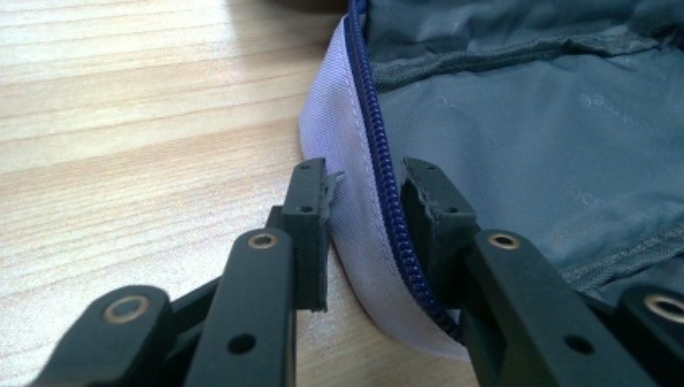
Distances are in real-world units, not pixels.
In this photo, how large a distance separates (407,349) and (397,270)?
3.9cm

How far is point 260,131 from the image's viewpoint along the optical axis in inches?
4.78

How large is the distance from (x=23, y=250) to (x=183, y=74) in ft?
0.235

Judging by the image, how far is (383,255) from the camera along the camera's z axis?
0.262ft

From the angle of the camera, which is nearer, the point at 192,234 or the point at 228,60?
the point at 192,234

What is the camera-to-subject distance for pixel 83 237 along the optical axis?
0.318ft

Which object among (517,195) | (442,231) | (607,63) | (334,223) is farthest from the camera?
(607,63)

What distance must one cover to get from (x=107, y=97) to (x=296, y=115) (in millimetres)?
62

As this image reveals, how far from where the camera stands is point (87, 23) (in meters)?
0.126

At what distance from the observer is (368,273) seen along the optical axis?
0.087 metres

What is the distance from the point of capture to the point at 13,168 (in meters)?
0.101

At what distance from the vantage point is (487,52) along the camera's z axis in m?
0.147

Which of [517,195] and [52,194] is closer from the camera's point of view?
[52,194]

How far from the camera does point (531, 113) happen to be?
0.143m

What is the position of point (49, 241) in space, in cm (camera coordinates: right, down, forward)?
(-8.0, 1.3, 9.5)

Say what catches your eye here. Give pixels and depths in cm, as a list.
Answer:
- blue zipper [386, 194]: 7.7 cm

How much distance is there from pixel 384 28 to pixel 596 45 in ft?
0.384

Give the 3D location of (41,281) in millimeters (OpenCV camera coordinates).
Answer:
(-79, 23, 91)
